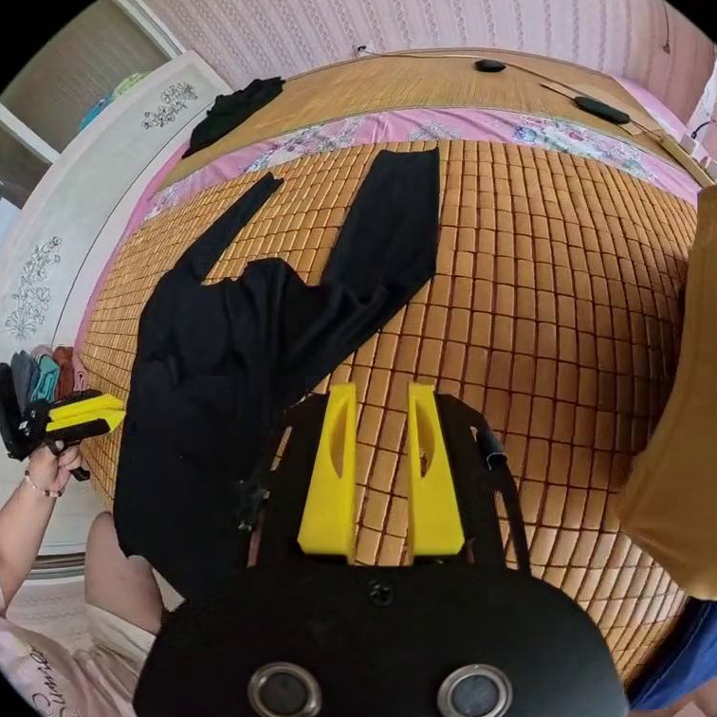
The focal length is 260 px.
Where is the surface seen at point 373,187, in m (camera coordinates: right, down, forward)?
(0.017, -0.247, 0.342)

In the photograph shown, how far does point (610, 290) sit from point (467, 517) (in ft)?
0.995

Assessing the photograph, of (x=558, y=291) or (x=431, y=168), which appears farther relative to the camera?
(x=431, y=168)

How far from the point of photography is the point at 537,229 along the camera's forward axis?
9.71 inches

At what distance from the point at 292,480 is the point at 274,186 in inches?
21.10

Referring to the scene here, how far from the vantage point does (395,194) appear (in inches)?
12.79

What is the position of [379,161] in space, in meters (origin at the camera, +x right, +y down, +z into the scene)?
(0.027, -0.312, 0.359)

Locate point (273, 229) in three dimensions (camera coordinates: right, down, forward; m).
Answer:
(-0.136, -0.203, 0.388)

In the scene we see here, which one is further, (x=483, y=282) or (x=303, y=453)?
(x=483, y=282)

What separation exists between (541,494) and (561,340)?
145 millimetres

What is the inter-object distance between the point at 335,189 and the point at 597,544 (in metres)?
0.552

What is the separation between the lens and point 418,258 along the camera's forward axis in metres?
0.282

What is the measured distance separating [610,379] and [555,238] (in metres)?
0.169

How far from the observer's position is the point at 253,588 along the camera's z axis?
1.57 inches

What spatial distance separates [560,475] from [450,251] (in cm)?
25.2

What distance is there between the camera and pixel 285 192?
426mm

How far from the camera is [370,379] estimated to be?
260mm

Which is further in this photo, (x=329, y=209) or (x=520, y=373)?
(x=329, y=209)

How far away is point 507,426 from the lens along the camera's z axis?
8.03 inches

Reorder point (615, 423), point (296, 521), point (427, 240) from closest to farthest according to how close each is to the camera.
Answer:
point (296, 521) < point (615, 423) < point (427, 240)

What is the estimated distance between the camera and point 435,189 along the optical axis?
30.7 centimetres

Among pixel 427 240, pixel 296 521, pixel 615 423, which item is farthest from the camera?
pixel 427 240

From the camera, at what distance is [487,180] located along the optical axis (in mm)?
290
